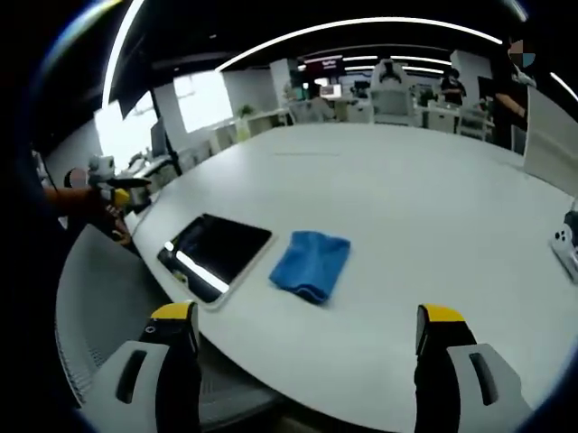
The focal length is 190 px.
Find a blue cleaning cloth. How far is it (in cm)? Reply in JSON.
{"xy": [308, 270], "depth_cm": 22.6}
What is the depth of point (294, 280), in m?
0.22
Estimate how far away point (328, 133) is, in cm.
84.7
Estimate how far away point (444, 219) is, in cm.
26.1
